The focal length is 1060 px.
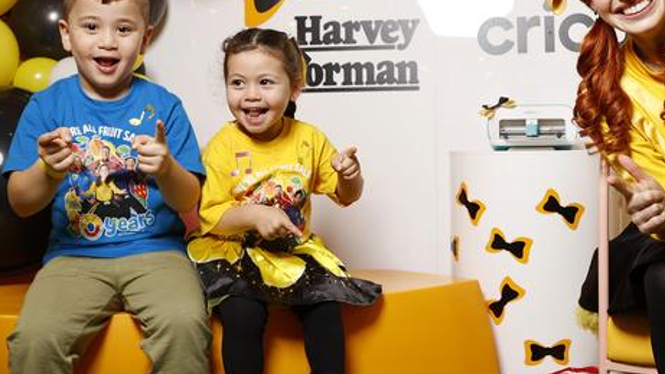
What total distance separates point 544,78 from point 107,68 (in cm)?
116

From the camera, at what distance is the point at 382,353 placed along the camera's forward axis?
6.80 feet

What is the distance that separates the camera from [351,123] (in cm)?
277

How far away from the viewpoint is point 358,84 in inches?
109

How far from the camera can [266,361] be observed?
198 centimetres

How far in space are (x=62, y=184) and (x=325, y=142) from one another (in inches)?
20.8

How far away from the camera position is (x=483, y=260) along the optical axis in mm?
2325

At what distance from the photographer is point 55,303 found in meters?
1.87

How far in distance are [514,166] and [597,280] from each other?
0.52 m

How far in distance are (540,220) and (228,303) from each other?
732mm

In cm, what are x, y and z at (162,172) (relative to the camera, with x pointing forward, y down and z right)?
(188, -3, -30)

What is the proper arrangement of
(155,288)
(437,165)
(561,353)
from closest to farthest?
(155,288)
(561,353)
(437,165)

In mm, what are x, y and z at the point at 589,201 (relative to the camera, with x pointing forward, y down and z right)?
(2269, 31, 556)

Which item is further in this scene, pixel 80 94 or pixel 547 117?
pixel 547 117

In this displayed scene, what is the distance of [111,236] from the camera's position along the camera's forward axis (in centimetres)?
205

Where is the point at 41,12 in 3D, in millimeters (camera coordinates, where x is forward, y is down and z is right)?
(2506, -410, -683)

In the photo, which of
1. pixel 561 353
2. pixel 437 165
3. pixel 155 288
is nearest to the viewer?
pixel 155 288

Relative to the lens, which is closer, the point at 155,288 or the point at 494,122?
the point at 155,288

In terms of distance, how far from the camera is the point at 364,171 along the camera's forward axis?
277 centimetres

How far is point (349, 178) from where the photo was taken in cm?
206

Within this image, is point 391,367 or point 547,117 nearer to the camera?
point 391,367

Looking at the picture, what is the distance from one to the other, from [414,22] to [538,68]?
34cm

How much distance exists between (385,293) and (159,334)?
48cm
